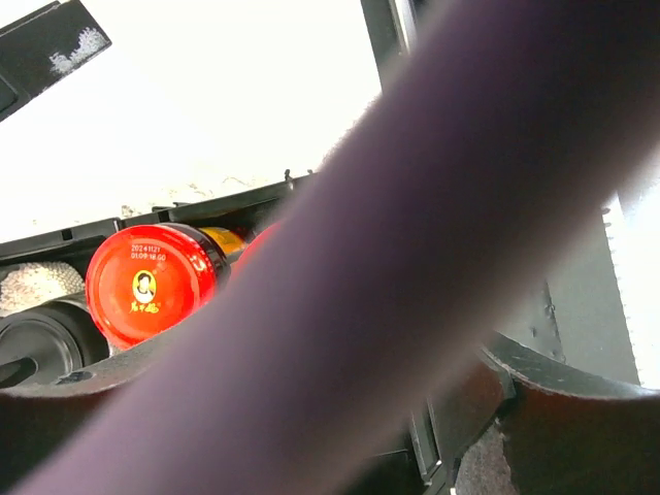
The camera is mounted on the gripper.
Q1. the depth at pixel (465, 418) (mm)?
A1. Estimated at 89 mm.

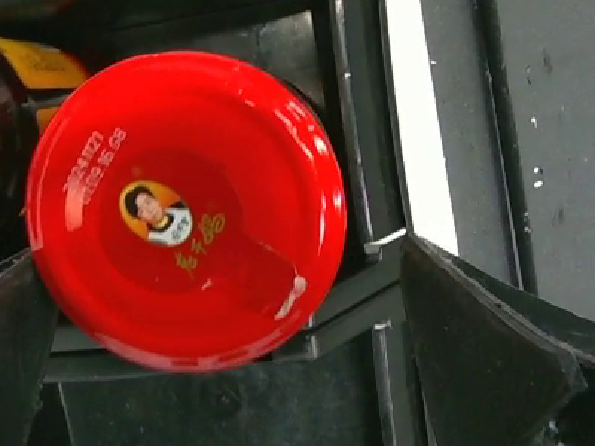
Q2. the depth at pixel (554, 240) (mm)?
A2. Estimated at 253 mm.

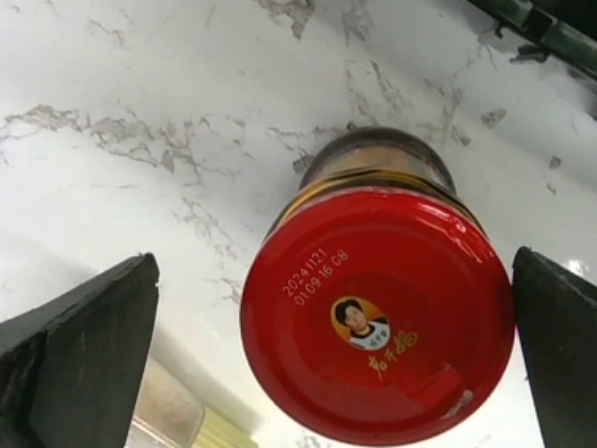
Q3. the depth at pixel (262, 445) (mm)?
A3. Estimated at 318 mm.

